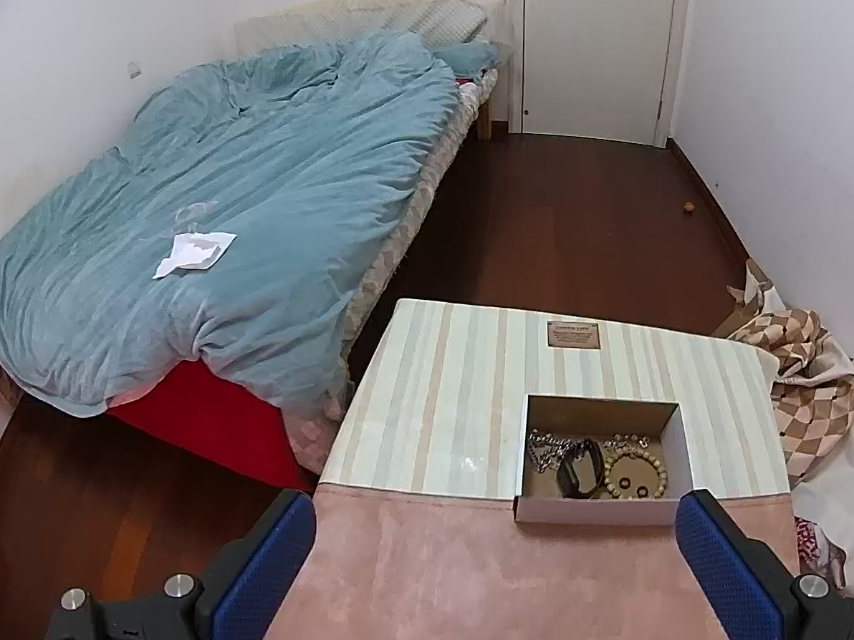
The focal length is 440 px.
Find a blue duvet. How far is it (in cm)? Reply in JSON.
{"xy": [296, 151], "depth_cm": 79.3}
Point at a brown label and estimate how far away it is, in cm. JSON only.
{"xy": [579, 335], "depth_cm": 62.3}
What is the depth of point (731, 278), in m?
1.453
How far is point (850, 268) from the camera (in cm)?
82.7
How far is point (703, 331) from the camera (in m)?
1.272
